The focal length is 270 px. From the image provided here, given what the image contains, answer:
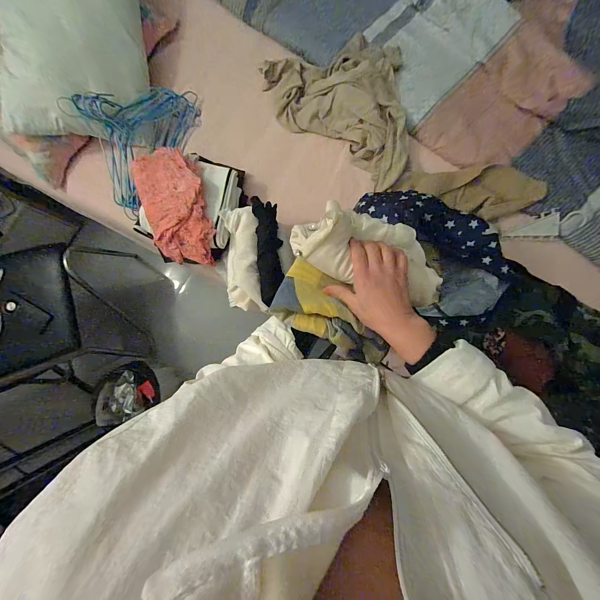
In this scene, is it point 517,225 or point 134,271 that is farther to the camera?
point 134,271

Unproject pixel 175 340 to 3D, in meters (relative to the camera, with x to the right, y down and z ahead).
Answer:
(-0.689, 0.224, 1.491)

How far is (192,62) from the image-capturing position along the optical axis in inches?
33.49

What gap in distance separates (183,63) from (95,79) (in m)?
0.27

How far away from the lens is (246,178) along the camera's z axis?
0.89 metres

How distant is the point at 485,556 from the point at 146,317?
1321mm

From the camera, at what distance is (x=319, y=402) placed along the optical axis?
24.4 cm

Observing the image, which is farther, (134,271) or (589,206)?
(134,271)

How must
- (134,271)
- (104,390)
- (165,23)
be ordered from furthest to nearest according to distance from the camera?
(134,271)
(104,390)
(165,23)

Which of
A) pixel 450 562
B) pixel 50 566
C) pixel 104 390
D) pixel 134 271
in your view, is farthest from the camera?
pixel 134 271

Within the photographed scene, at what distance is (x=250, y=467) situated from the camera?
185mm

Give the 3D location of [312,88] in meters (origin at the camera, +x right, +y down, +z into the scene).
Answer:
(0.039, -0.657, 0.837)

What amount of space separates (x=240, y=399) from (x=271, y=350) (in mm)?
158

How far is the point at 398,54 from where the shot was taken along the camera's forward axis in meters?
0.85

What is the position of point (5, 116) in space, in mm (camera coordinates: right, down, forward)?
(-727, -454, 666)

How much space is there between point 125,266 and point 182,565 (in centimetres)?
132.2

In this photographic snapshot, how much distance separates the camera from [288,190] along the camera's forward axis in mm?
908

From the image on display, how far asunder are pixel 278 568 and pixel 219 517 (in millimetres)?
52

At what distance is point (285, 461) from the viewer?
0.626 ft

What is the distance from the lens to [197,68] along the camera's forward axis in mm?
858

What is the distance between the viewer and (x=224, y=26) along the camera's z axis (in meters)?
0.85

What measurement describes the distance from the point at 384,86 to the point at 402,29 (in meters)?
0.22
